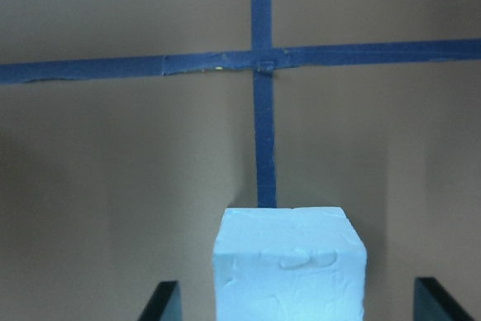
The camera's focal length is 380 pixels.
**Question:** How far is the block from the end of the gripper fingers in metres? Return JSON.
**Answer:** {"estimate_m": 0.021}

